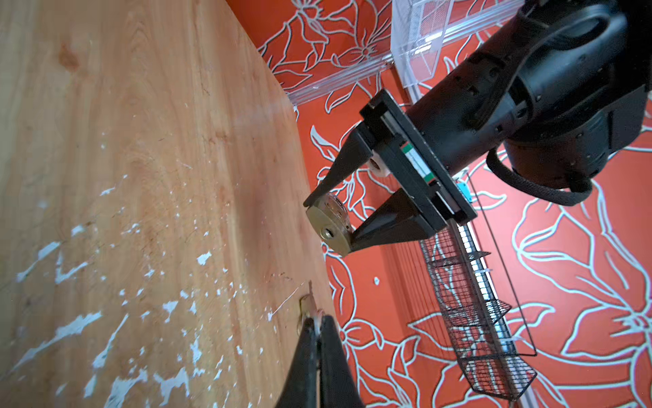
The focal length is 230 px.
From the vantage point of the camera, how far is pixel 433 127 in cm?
14.6

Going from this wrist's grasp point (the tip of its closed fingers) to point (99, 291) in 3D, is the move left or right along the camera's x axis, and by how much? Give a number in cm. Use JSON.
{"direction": "left", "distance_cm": 13.6}

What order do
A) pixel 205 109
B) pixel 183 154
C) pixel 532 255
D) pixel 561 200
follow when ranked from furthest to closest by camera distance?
1. pixel 532 255
2. pixel 205 109
3. pixel 183 154
4. pixel 561 200

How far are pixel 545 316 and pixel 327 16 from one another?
0.874m

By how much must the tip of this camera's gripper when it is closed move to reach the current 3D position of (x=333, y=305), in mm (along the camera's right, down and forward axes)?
(43, 236, 548)

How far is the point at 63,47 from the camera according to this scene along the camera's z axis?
0.524 feet

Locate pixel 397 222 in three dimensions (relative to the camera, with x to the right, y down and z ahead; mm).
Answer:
(58, 18, 166)

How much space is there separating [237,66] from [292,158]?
247 millimetres

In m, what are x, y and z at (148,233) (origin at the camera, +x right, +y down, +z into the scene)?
(-0.136, 0.028, 0.184)

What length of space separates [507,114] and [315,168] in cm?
65.5

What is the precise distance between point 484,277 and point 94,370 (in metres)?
0.693

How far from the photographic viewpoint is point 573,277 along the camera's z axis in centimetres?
53.5

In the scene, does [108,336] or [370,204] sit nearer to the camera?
[108,336]

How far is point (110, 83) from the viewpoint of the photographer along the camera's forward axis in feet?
0.611

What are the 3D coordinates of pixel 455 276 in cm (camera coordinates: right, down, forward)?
(36.2, 19.6, 60.1)

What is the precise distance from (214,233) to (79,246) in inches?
4.77

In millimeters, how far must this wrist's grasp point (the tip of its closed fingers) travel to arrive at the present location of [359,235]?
113

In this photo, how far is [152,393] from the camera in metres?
0.157

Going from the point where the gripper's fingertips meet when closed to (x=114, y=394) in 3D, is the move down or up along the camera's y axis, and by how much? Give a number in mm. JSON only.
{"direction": "down", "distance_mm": 61}

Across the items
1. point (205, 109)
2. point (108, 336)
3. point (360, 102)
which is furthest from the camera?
point (360, 102)

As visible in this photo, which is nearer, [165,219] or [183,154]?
[165,219]

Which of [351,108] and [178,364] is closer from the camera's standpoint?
[178,364]

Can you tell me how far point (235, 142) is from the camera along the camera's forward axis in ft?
1.172

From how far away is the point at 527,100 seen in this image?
13.1cm

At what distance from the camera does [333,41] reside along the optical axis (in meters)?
0.679

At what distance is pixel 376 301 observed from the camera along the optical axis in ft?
2.129

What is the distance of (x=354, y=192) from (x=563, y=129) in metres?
0.583
